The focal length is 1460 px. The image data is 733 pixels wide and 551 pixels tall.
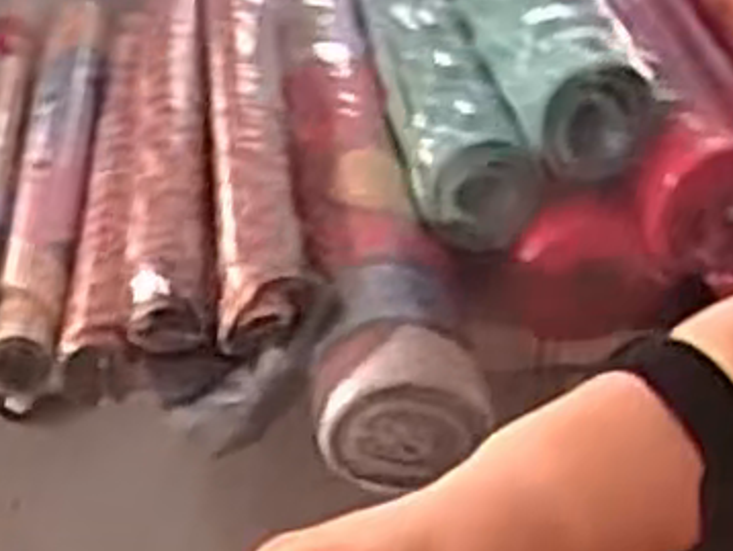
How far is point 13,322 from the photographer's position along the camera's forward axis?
3.003 ft

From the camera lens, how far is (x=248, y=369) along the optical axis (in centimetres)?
93.1

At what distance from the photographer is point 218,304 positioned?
886 mm

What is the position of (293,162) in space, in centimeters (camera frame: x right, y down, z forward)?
(-4.9, -7.5, 99.3)

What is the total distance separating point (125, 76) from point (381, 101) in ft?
0.75

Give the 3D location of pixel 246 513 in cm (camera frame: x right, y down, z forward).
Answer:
(-10.7, 21.3, 130.6)

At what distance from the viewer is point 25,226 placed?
3.240 feet

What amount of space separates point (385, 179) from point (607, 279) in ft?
0.51

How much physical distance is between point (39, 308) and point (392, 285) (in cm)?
22.8

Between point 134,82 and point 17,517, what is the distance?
0.39 meters

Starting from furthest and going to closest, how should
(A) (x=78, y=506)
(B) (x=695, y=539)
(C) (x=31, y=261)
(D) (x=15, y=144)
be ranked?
(A) (x=78, y=506), (D) (x=15, y=144), (C) (x=31, y=261), (B) (x=695, y=539)

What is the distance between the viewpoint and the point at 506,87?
3.114ft

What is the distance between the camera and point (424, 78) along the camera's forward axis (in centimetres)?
101.8

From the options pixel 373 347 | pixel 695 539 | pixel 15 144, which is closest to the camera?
pixel 695 539

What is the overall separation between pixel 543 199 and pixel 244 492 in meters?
0.48

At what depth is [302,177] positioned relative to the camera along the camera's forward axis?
3.229 ft

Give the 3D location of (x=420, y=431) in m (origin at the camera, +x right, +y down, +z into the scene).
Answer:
(0.031, 0.090, 0.853)

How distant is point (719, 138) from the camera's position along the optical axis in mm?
890

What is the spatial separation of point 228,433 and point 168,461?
1.199 feet

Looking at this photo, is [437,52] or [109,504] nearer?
[437,52]

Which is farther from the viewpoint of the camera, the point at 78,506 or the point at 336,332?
the point at 78,506

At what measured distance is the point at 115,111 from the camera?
112.2 cm

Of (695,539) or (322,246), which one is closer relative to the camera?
(695,539)
